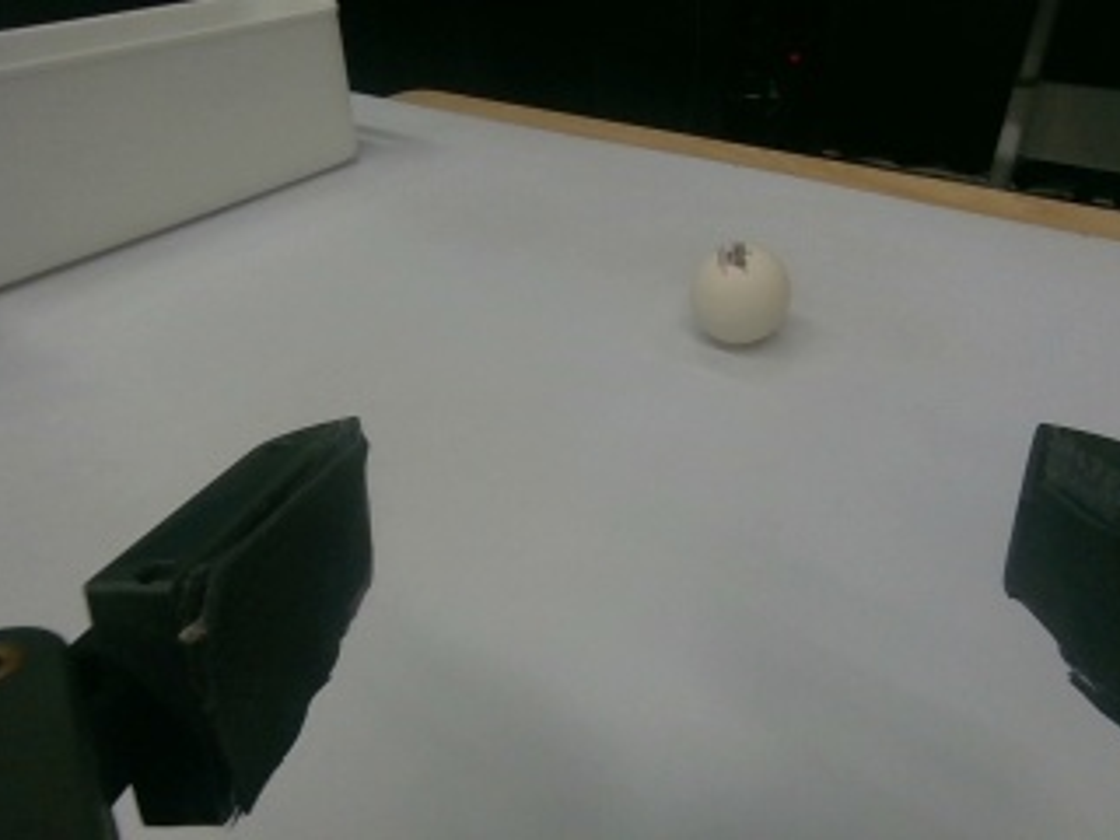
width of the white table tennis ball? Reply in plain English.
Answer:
The span of the white table tennis ball from edge to edge is 3.6 centimeters.
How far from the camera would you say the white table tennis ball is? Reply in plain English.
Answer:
The white table tennis ball is at a depth of 29.0 centimeters.
